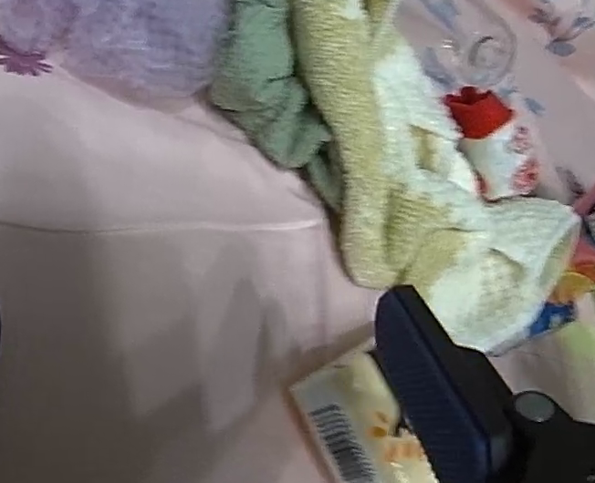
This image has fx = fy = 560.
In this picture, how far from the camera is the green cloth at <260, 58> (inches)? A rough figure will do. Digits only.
7
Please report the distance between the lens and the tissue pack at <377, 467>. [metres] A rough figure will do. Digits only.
0.15
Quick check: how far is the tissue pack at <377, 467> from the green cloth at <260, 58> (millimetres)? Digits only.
134
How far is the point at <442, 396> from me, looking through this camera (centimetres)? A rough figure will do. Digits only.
9
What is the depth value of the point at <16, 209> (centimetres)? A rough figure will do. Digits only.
14
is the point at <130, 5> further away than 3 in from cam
Yes
